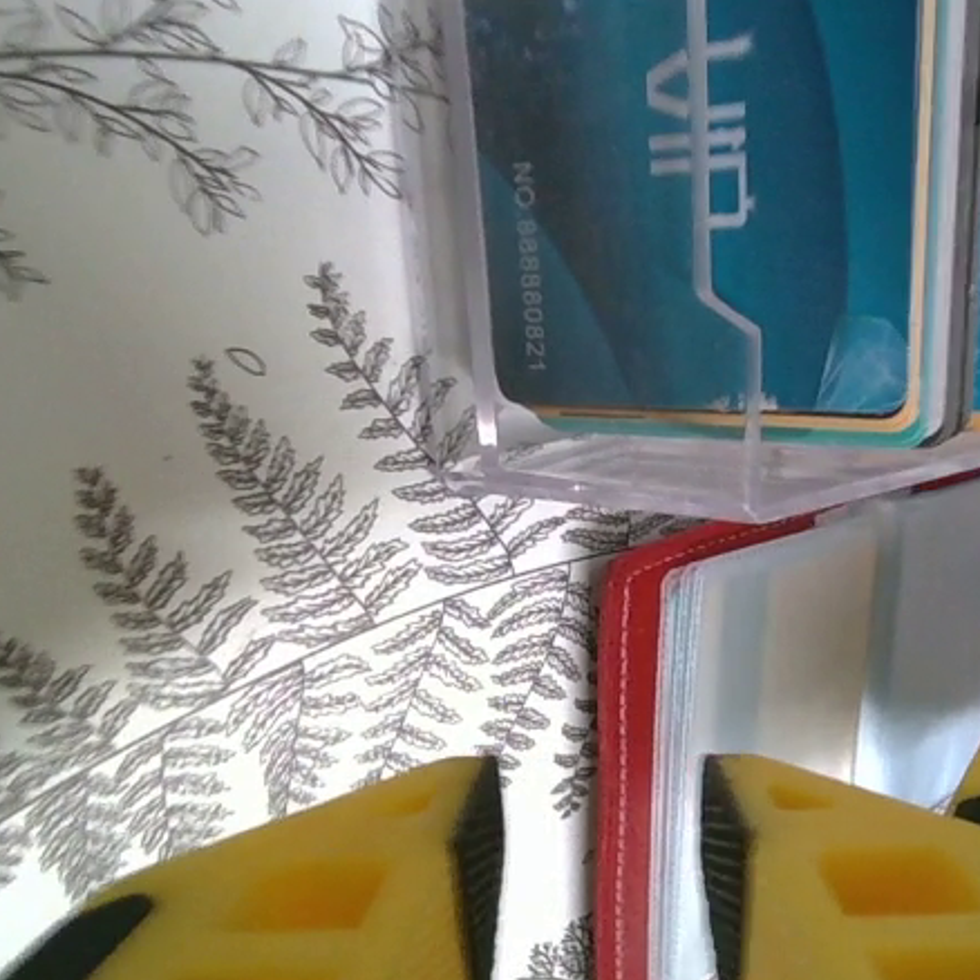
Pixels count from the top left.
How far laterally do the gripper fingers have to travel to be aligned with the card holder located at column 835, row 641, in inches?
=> 2.0 inches to the right
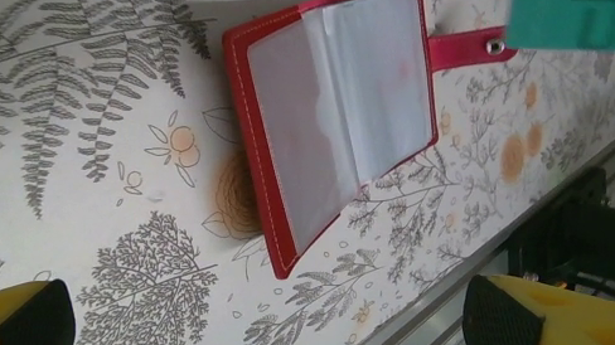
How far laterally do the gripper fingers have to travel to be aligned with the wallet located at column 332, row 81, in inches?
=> 1.3 inches to the right
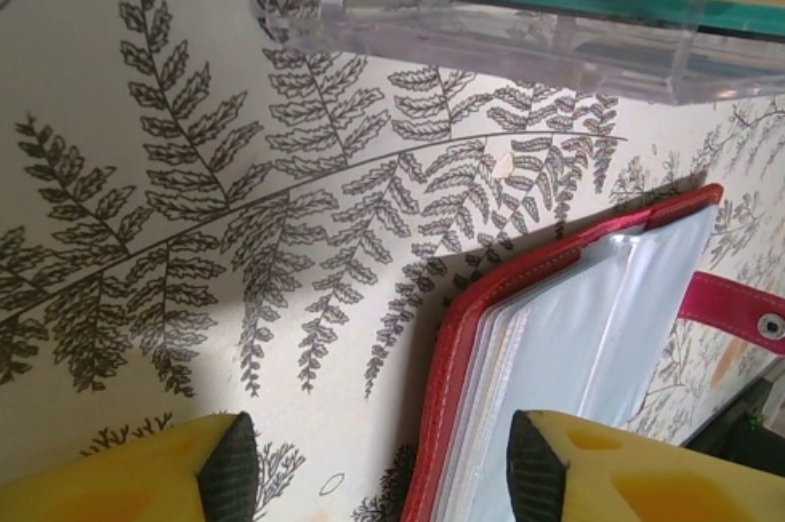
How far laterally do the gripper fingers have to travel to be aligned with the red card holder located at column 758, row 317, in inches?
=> 5.6 inches to the right
